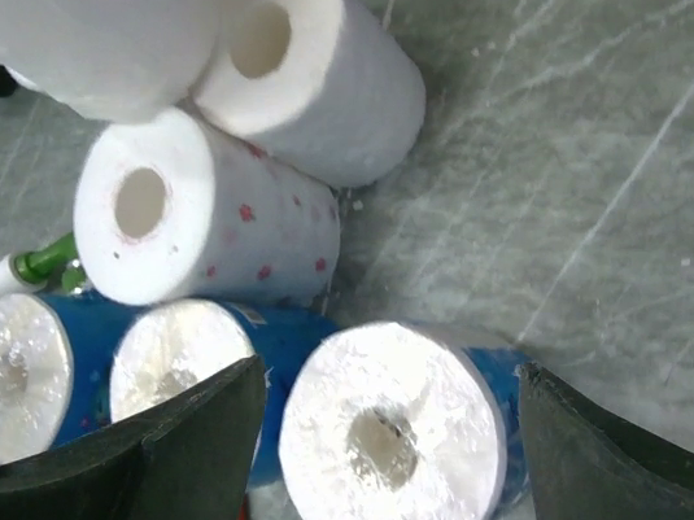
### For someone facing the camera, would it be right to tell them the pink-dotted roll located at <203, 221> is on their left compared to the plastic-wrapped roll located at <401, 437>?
No

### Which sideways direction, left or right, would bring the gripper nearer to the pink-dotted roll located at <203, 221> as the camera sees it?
Left

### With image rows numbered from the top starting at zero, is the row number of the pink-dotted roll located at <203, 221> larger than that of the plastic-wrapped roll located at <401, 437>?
No

